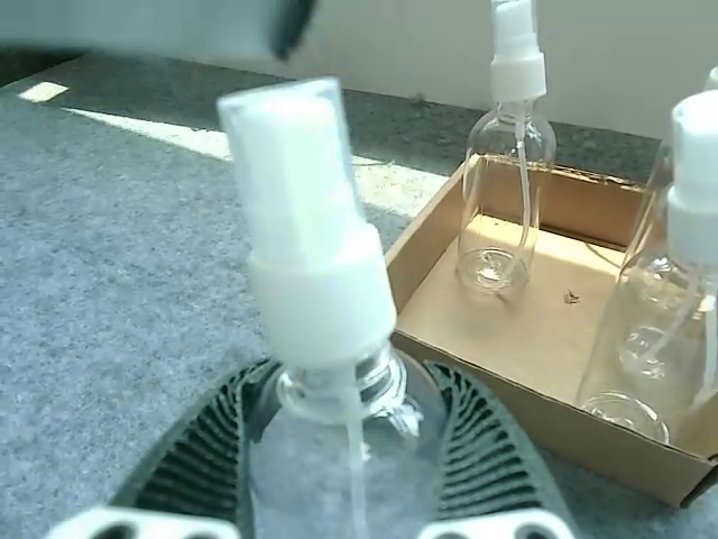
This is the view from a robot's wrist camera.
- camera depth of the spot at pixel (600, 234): 303 mm.
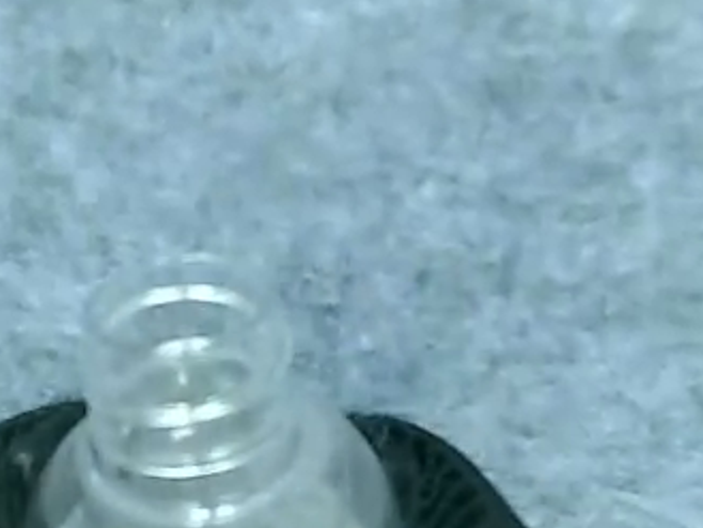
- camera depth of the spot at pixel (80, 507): 105 mm.
